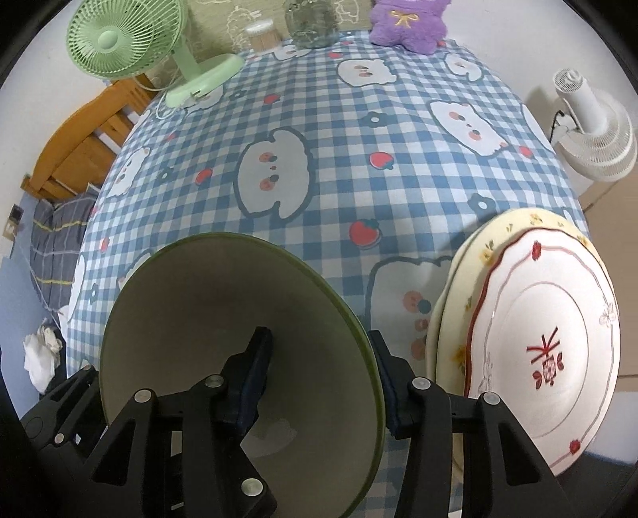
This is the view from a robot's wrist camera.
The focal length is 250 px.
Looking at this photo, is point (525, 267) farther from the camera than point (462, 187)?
nope
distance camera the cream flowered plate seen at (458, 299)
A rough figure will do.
It's 5 in away.
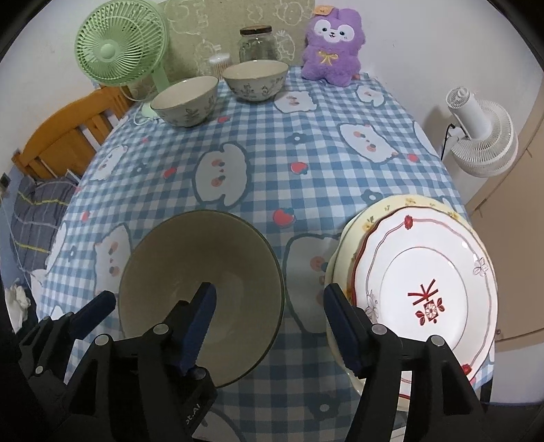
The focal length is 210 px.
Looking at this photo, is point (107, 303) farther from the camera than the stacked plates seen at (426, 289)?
nope
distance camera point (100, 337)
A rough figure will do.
It's 2 in away.
